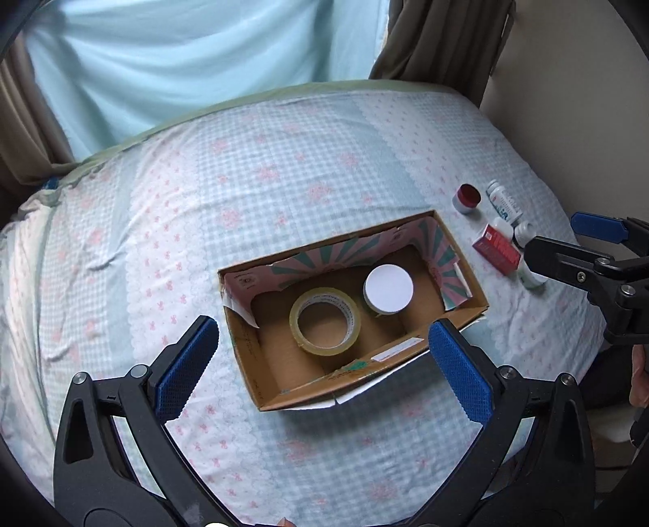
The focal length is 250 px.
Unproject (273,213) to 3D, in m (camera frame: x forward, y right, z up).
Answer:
(0.435, -0.091, 0.063)

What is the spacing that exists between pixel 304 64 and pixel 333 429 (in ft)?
3.492

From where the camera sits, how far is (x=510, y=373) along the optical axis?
62 millimetres

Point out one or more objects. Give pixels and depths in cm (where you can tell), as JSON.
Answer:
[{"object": "wall", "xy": [576, 101]}, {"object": "white-lidded jar", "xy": [388, 289], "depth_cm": 33.3}, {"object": "open cardboard box", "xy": [280, 389]}, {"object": "red carton", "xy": [497, 245], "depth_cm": 39.5}, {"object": "red-lidded jar", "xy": [467, 198], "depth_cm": 44.1}]

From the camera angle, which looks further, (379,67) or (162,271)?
(379,67)

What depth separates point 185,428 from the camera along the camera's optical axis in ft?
0.862

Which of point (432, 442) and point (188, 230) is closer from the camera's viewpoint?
point (432, 442)

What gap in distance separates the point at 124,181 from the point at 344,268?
567 millimetres

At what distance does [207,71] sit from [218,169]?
20.14 inches

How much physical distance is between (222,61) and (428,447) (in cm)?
114.0

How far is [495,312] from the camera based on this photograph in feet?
1.230

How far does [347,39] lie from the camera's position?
69.4cm

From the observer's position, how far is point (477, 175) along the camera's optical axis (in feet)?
1.701

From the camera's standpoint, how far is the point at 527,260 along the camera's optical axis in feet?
0.318

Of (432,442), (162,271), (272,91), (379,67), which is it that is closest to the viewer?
(432,442)

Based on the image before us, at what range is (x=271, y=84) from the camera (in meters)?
0.790

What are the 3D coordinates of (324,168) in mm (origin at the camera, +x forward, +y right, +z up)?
(486, 0, 163)

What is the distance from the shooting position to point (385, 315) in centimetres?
36.7
